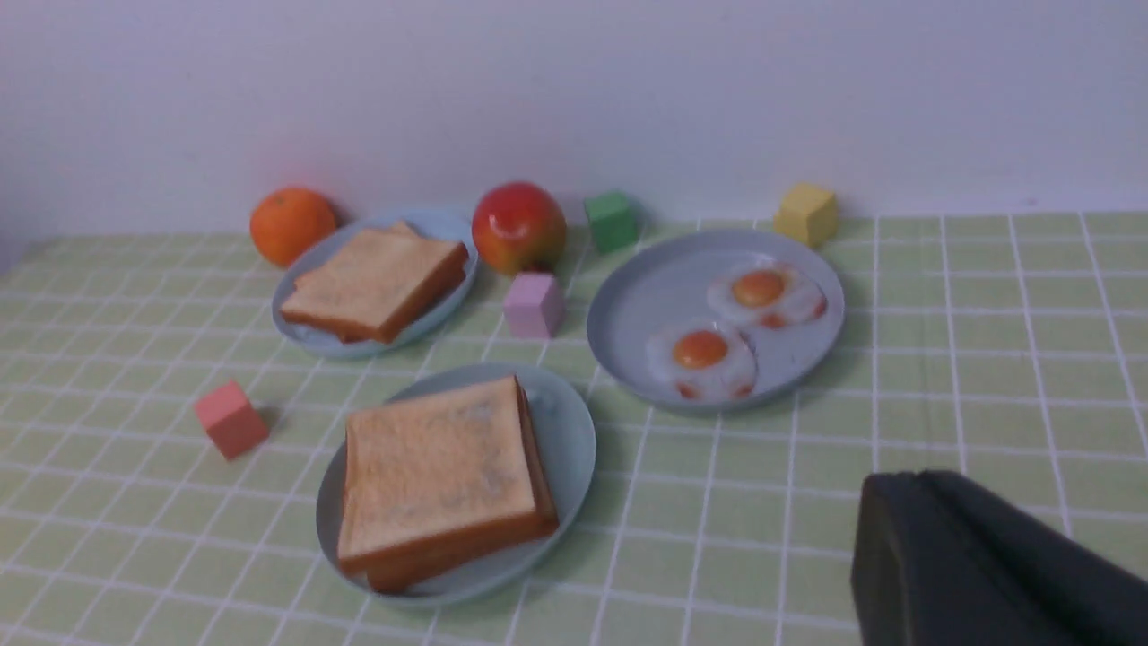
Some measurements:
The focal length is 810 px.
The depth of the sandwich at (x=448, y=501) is 19.0 inches.
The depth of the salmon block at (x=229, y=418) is 23.3 inches.
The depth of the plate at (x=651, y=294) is 25.4 inches.
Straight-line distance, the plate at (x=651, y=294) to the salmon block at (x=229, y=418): 12.9 inches.
